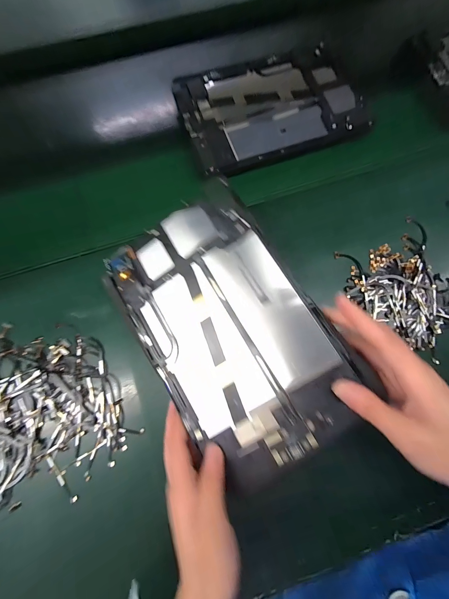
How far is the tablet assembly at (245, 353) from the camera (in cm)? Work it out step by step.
Endpoints: (146, 233), (317, 450)
Actual size ≈ 24.8 cm
Size in pixels = √((317 − 146)² + (450 − 233)²) = 276 px
Focal length ≈ 270 px
Depth = focal length × actual size / size in pixels = 270 × 24.8 / 276 = 24.3 cm
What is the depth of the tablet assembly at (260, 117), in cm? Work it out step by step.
Endpoints: (187, 134), (351, 82)
Actual size ≈ 23.4 cm
Size in pixels = √((351 − 187)² + (134 − 82)²) = 172 px
Depth = focal length × actual size / size in pixels = 270 × 23.4 / 172 = 36.7 cm
